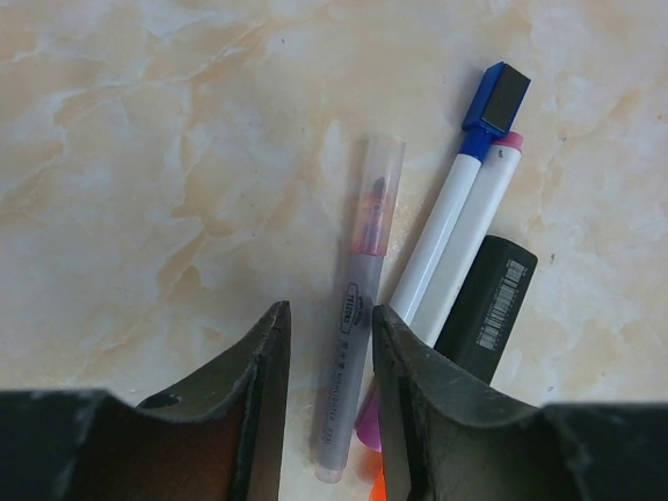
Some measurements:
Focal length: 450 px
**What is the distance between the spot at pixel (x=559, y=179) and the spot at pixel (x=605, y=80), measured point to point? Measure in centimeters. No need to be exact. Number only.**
4

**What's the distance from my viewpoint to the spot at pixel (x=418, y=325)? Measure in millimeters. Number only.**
160

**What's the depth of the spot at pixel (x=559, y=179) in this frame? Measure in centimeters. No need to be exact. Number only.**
18

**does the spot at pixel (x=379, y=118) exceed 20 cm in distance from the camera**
No

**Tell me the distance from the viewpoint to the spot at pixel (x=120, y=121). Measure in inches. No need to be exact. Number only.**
5

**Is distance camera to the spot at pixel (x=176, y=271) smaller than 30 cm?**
Yes

